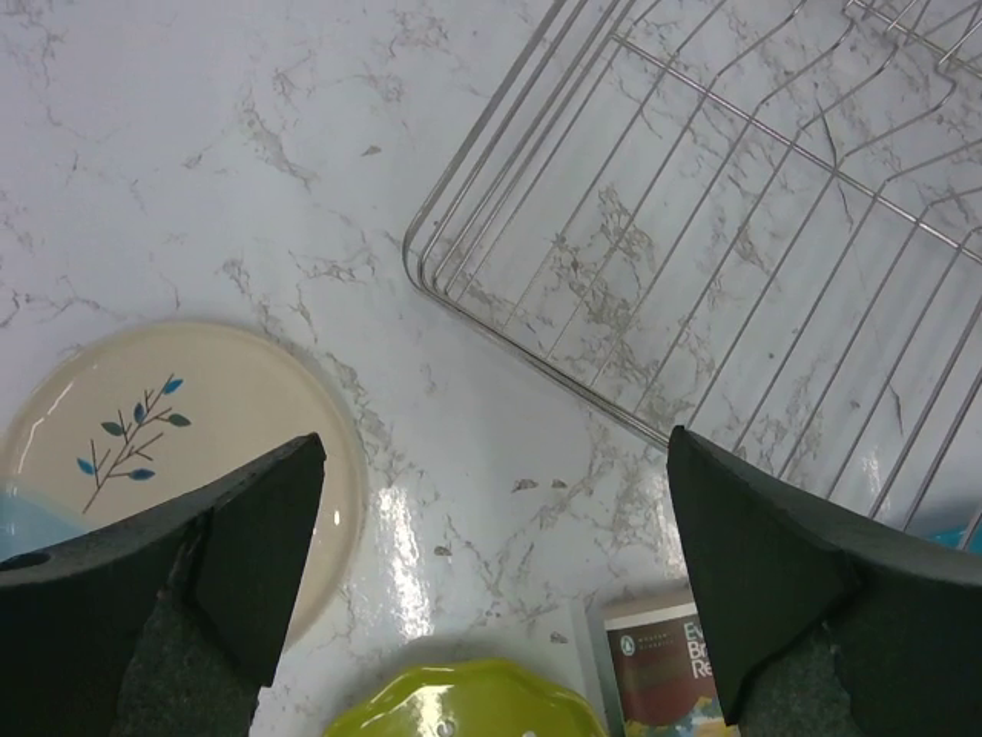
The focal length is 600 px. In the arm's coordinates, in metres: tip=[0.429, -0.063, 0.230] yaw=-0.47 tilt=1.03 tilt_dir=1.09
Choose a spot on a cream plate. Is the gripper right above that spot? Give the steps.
Cream plate: pixel (184, 415)
Where the gripper would land: (490, 454)
Offset right in the picture ~ -0.182 m
Offset up in the picture ~ 0.022 m
Picture right, in the arm's axes = (cos(yaw), sin(yaw)) = (cos(-0.47), sin(-0.47)) = (0.892, -0.453)
Picture up, in the arm's axes = (-sin(yaw), cos(yaw)) = (0.453, 0.892)
Move = offset right * picture right + offset up * picture up = -0.182 * (0.892, -0.453) + 0.022 * (0.453, 0.892) = (-0.152, 0.102) m
Target = tip + move = (0.429, -0.063) + (-0.152, 0.102) = (0.277, 0.039) m
Distance to move = sqrt((-0.152)**2 + 0.102**2) = 0.183 m
Lined up (within 0.02 m)? 0.183 >= 0.02, so no
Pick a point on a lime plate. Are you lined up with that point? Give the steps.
Lime plate: pixel (461, 699)
Where the gripper would land: (490, 454)
Offset right in the picture ~ -0.016 m
Offset up in the picture ~ -0.138 m
Picture right, in the arm's axes = (cos(yaw), sin(yaw)) = (cos(-0.47), sin(-0.47)) = (0.892, -0.453)
Picture up, in the arm's axes = (-sin(yaw), cos(yaw)) = (0.453, 0.892)
Move = offset right * picture right + offset up * picture up = -0.016 * (0.892, -0.453) + (-0.138) * (0.453, 0.892) = (-0.077, -0.116) m
Target = tip + move = (0.429, -0.063) + (-0.077, -0.116) = (0.352, -0.179) m
Distance to move = sqrt((-0.077)**2 + (-0.116)**2) = 0.139 m
Lined up (within 0.02 m)? 0.139 >= 0.02, so no
